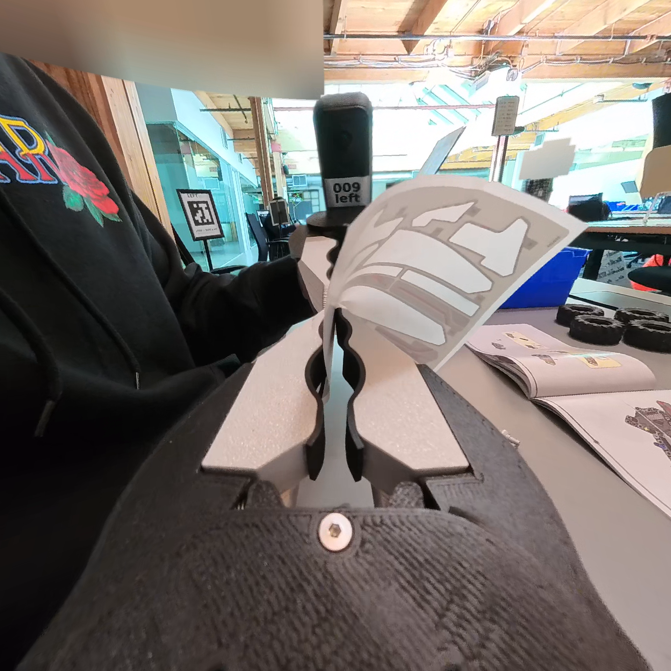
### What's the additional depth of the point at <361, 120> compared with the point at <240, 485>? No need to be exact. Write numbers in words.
Fourteen centimetres.

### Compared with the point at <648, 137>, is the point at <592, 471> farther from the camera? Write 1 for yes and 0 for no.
0

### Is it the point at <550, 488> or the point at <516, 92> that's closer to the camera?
The point at <550, 488>.

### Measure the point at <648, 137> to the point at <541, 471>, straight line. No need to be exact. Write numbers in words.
Seven hundred thirty-four centimetres.

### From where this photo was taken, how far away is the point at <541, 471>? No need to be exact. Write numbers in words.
Twenty centimetres.

